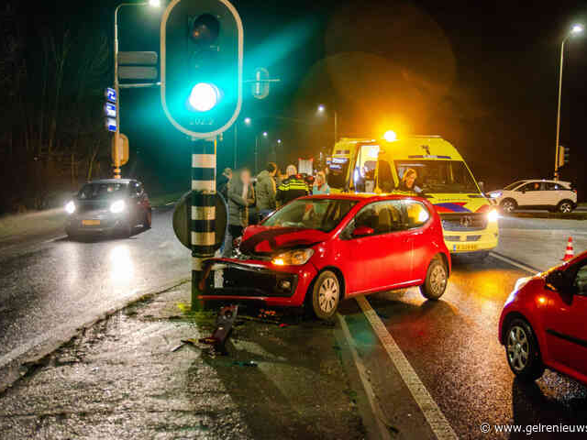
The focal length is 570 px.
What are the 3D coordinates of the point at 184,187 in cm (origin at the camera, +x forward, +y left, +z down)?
(5707, 1102, -330)

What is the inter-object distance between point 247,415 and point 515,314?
108 inches

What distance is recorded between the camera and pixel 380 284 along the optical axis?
7793mm

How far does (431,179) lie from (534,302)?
29.0 ft

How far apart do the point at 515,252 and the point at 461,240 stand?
10.1 ft

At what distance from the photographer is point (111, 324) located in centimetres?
667

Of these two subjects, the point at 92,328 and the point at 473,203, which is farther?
the point at 473,203

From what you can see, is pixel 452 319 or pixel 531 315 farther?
pixel 452 319

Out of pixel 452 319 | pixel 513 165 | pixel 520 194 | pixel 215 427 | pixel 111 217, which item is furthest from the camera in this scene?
pixel 513 165

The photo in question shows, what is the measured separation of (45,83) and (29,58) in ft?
4.87

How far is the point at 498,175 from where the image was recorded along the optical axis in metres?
44.2

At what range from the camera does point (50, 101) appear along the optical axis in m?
29.2

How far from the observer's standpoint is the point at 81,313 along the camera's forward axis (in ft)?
23.7

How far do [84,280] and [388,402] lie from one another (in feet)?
21.4

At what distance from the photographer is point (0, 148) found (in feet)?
76.1

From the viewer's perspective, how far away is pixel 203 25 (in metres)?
6.00

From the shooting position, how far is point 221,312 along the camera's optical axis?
254 inches

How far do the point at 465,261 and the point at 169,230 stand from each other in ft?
29.2

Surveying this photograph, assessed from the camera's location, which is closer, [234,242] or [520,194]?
[234,242]

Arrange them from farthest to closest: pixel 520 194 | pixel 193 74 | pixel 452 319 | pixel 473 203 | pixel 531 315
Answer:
1. pixel 520 194
2. pixel 473 203
3. pixel 452 319
4. pixel 193 74
5. pixel 531 315

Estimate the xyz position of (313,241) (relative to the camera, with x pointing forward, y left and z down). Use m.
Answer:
(7.13, -0.25, 0.27)

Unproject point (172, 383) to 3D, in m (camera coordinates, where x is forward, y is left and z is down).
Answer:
(4.82, 1.03, 1.40)

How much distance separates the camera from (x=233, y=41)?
611cm
